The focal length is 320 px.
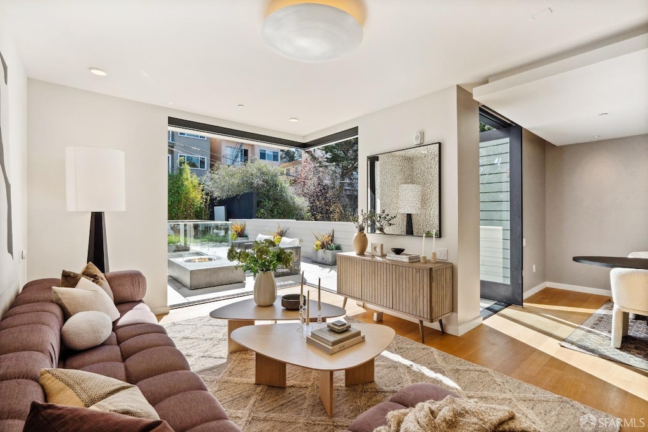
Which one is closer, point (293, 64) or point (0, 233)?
point (0, 233)

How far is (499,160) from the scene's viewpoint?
14.3 ft

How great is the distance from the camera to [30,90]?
9.95 ft

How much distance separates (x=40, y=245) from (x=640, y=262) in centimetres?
580

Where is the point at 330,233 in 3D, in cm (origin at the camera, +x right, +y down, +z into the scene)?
(15, 37, 689)

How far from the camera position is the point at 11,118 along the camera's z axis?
2283 millimetres

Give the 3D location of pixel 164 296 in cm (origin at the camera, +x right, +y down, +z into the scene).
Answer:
(-193, 97, 382)

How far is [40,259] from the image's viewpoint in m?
3.10

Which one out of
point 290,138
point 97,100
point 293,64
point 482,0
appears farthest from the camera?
point 290,138

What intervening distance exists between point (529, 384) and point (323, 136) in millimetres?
3979

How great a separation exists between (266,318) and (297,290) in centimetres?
230

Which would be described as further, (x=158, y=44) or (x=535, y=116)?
(x=535, y=116)

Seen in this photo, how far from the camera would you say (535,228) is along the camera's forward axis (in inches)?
187

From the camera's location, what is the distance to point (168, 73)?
2.90 meters

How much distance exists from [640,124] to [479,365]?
3499 mm

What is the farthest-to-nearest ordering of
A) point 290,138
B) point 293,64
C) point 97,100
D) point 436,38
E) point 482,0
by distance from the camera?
point 290,138
point 97,100
point 293,64
point 436,38
point 482,0

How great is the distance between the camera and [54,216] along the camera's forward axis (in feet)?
10.4

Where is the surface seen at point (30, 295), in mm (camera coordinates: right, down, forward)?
(-1881, 510, 2018)

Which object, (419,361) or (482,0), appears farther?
(419,361)

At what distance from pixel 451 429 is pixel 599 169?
5.26 m

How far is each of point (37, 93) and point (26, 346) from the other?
287 centimetres

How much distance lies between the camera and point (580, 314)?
3738 mm

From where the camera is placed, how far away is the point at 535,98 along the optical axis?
2912 millimetres
